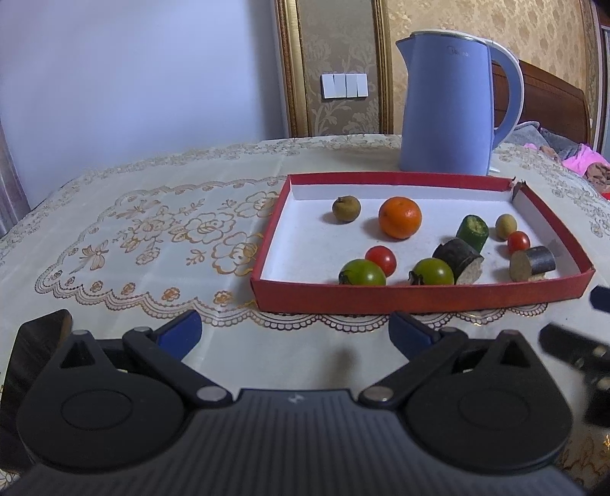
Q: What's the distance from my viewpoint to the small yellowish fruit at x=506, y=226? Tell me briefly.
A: Depth: 0.239 meters.
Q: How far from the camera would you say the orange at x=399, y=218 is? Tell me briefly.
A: The depth is 0.253 meters.
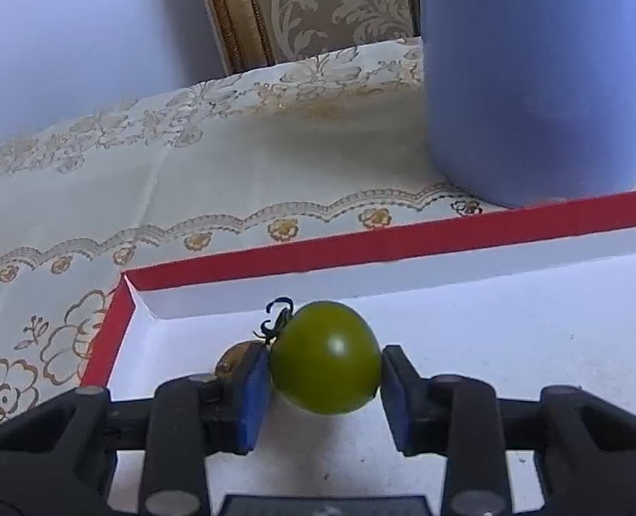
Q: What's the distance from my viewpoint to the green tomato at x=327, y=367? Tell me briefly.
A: Depth: 0.135 meters.
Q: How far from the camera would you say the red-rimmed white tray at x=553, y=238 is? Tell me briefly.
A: The depth is 0.226 meters.
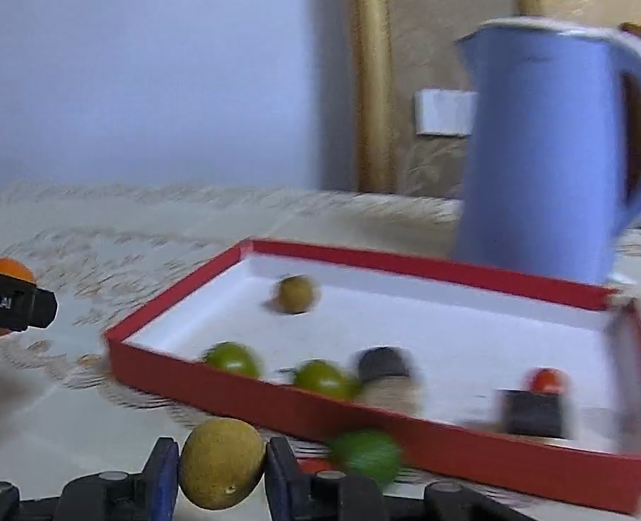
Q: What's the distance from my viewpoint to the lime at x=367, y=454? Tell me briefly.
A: Depth: 0.214 meters.
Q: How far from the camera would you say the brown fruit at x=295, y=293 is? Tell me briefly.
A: The depth is 0.380 meters.
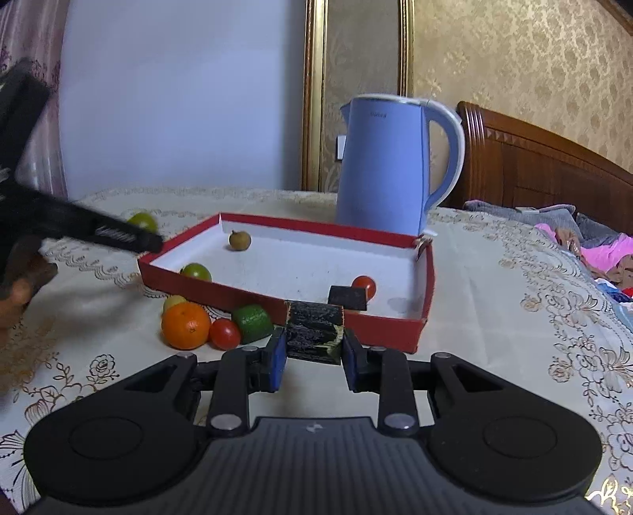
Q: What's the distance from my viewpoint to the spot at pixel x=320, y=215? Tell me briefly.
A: Depth: 0.570 meters.
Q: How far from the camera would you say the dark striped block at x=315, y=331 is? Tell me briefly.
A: The depth is 0.132 meters.
